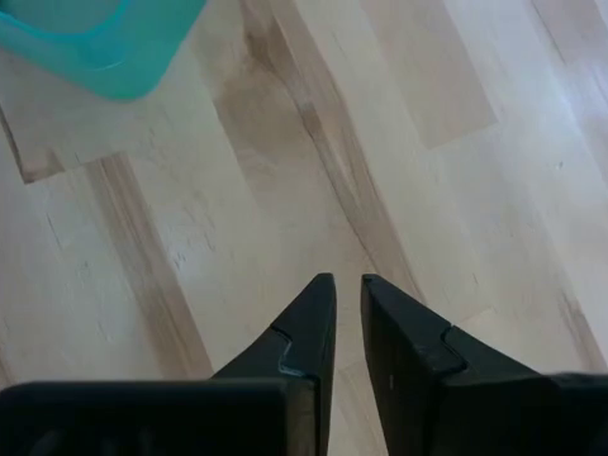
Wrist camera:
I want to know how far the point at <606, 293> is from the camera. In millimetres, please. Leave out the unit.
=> 206
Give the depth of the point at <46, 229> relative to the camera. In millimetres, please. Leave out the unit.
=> 178
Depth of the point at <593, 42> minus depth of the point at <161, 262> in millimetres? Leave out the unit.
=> 40
